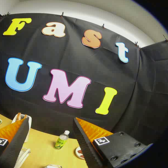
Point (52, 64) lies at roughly 68 centimetres from the camera.
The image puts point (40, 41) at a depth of 65 centimetres.
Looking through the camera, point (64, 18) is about 73 centimetres away.
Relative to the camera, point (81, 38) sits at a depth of 77 centimetres.
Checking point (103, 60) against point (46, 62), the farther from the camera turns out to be point (103, 60).
